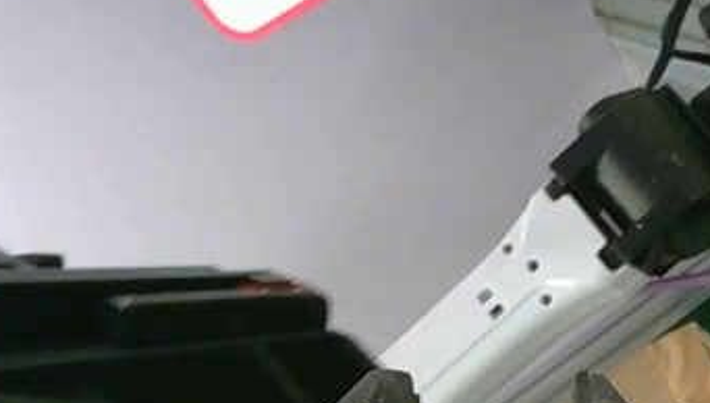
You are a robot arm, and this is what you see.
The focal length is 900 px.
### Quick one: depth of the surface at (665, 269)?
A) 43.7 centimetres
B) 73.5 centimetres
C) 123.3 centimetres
A

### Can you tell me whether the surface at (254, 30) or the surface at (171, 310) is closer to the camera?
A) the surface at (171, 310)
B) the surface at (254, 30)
A

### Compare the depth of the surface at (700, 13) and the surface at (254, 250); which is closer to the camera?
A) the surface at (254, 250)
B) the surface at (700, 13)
B

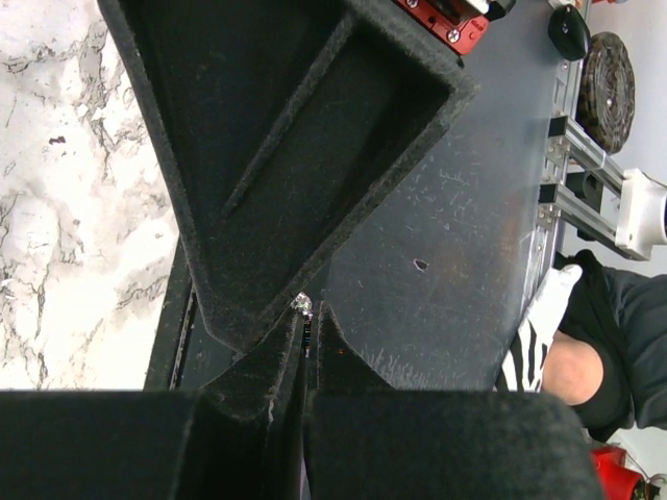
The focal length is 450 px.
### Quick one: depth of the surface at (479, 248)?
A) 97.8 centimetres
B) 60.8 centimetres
B

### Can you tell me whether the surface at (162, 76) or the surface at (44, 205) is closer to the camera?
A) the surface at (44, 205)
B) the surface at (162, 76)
B

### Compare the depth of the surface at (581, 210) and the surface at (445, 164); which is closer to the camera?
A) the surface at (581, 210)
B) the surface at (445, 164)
B

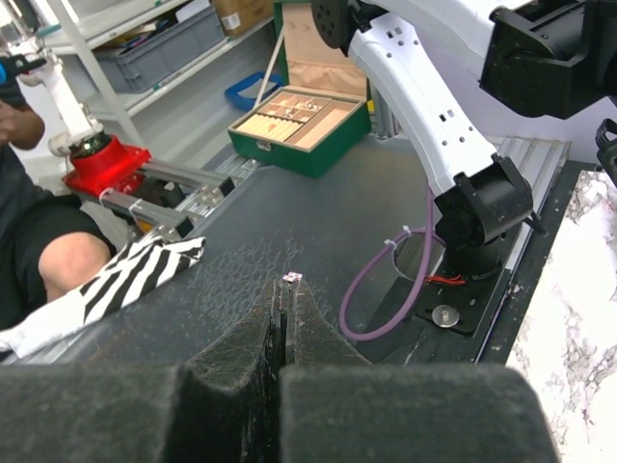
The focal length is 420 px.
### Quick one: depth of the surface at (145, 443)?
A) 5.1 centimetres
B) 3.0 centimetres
B

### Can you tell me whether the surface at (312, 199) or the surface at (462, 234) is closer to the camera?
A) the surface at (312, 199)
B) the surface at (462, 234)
B

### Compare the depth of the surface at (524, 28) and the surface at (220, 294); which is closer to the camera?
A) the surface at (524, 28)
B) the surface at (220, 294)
A

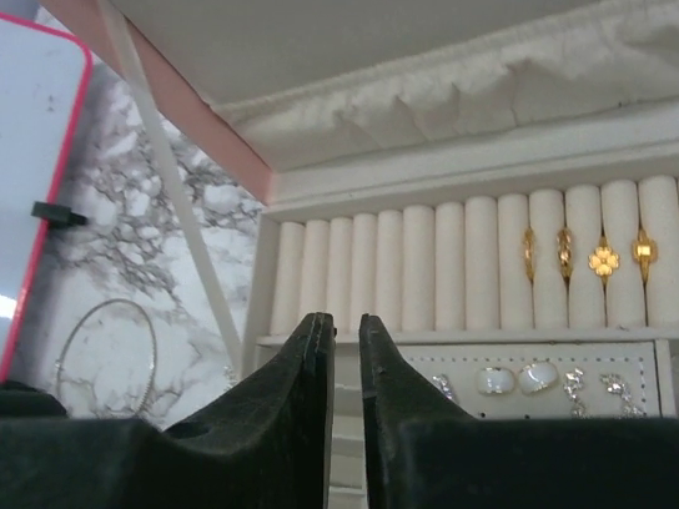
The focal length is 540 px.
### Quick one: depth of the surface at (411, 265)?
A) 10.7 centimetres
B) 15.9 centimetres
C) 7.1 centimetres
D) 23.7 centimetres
D

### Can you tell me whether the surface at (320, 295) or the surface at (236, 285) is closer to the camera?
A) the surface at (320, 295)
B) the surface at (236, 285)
A

